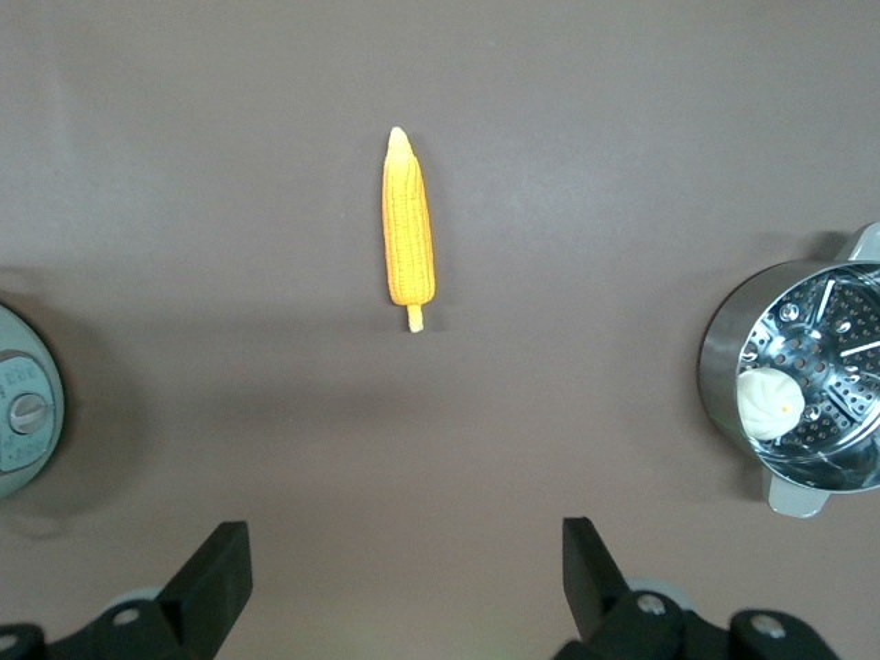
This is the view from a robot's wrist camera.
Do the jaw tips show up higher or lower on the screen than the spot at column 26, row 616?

The jaw tips are higher in the photo.

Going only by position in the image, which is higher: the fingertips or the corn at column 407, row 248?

In the image, the corn at column 407, row 248 appears higher than the fingertips.

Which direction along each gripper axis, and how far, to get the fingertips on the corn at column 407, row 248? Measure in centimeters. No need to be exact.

Measured from the fingertips in the end effector's frame, the corn at column 407, row 248 lies 2cm left, 10cm up and 39cm forward.

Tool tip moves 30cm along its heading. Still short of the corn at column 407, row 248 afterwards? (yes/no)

Yes.

